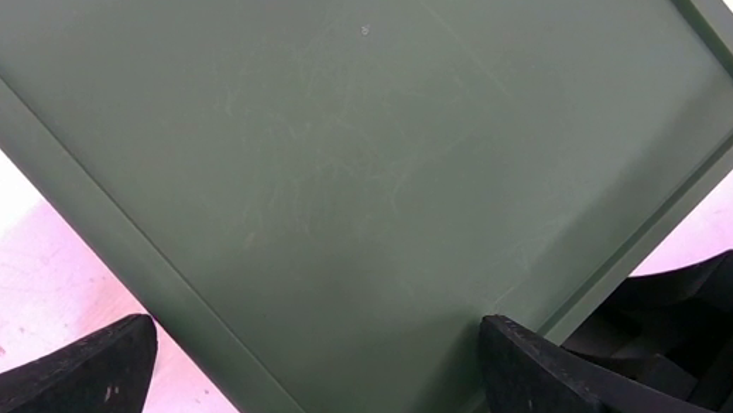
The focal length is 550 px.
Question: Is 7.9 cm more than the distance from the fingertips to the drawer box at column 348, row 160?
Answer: yes

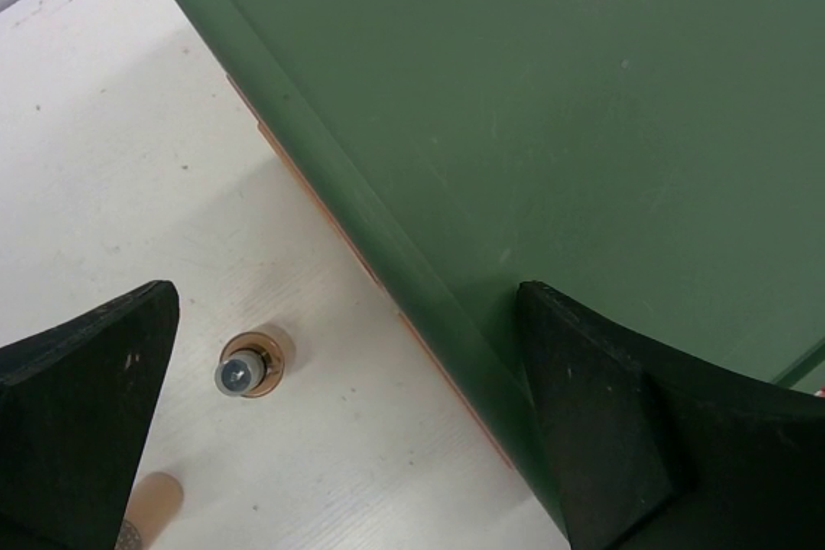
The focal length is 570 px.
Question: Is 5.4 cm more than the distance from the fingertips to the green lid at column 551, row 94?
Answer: no

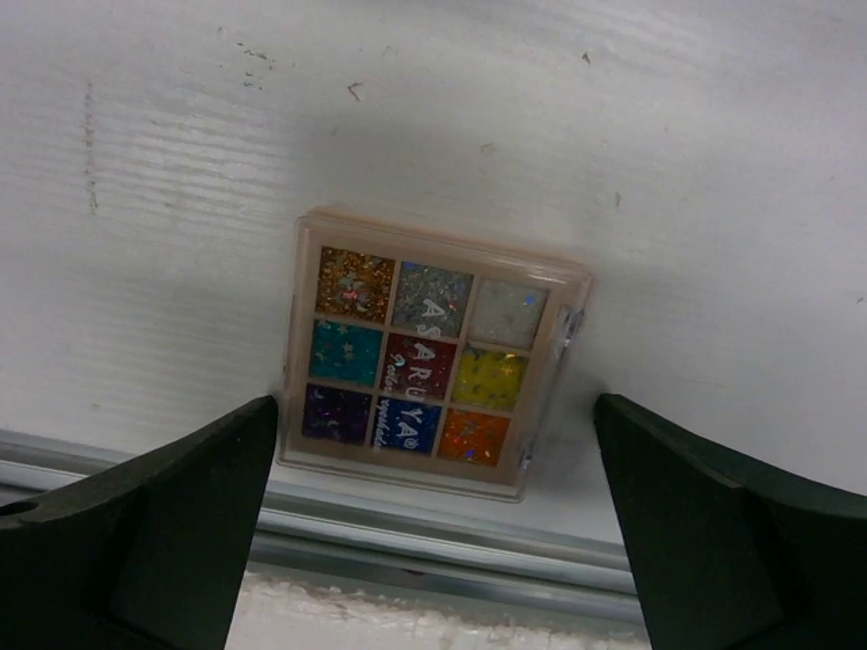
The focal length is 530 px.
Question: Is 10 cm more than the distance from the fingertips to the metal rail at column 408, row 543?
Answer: yes

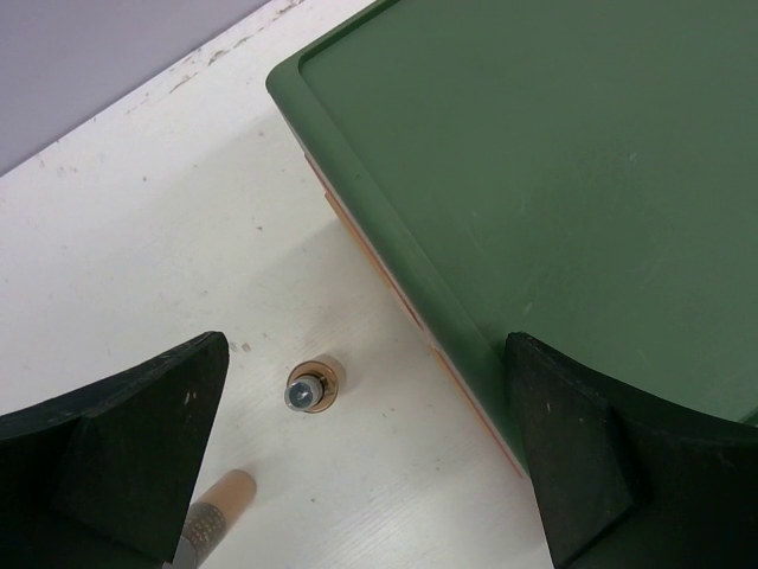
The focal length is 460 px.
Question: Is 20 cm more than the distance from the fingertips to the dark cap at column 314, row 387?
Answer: yes

